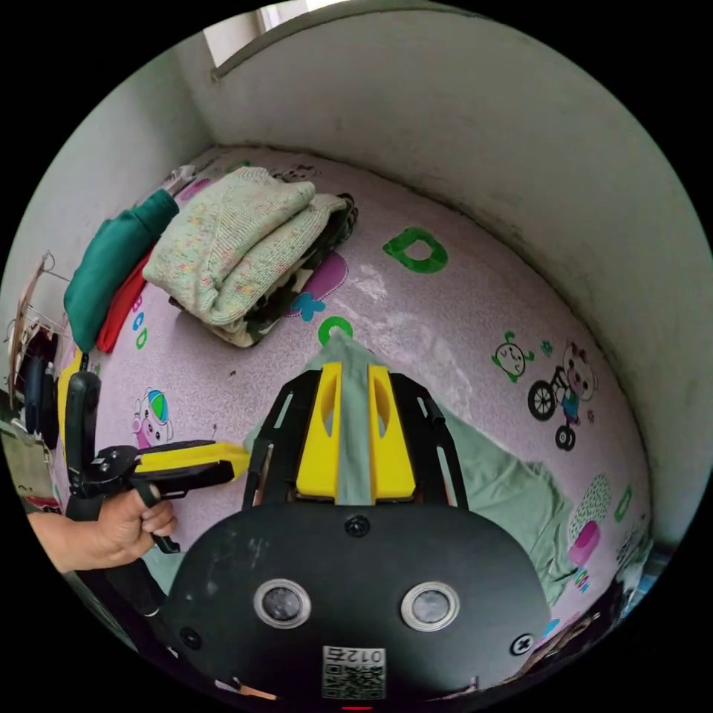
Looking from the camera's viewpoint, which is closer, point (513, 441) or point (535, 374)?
point (513, 441)

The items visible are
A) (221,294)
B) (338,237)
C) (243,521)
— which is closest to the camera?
(243,521)

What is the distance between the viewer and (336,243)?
0.978 ft

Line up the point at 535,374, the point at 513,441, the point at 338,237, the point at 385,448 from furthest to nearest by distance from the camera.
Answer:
the point at 338,237, the point at 535,374, the point at 513,441, the point at 385,448

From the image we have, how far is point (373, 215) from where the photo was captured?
337 mm

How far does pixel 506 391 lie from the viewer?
0.23m

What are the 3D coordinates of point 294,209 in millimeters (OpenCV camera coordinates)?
(-83, -199, 221)

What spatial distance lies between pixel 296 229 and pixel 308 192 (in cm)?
6.9

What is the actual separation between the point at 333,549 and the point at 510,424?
0.865ft

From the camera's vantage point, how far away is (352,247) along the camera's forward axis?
0.31 m

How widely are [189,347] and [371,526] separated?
38.9cm

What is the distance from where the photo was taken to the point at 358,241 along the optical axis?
31.2 cm

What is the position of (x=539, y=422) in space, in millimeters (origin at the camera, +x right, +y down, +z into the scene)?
(245, 80, 212)

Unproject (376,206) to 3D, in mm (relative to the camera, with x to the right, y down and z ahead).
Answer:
(35, -310, 347)

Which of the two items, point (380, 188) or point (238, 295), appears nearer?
point (238, 295)

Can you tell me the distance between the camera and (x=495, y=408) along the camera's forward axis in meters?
0.22

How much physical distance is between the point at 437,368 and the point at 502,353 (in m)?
0.10

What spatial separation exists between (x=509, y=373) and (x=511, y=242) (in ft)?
0.83

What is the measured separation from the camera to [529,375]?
0.23m

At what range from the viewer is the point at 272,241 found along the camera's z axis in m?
0.21

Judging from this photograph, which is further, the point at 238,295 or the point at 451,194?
the point at 451,194

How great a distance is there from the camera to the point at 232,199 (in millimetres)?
202

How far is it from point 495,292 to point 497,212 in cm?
17.7
